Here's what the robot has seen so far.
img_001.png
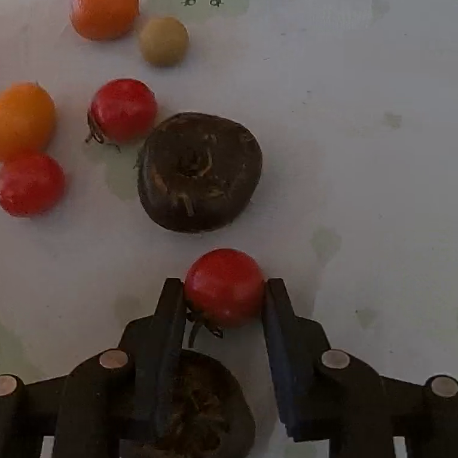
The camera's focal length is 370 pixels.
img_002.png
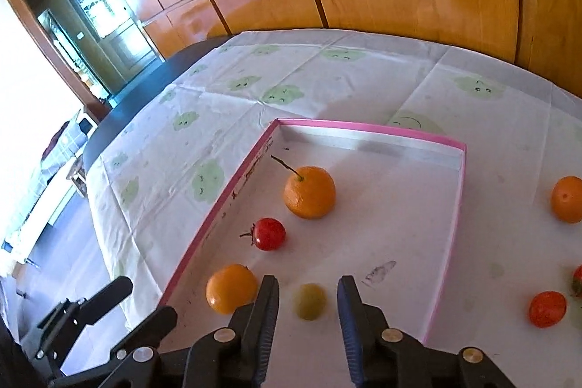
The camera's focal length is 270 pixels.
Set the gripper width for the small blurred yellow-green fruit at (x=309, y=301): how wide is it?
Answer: 2.2cm
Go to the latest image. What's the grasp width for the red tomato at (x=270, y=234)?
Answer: 2.7cm
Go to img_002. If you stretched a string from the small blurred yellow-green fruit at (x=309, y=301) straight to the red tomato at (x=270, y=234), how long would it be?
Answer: 5.8cm
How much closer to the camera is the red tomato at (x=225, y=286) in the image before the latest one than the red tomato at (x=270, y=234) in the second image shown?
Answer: 9.6cm
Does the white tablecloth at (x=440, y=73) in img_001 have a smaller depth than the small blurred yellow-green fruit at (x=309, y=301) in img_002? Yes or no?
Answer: yes
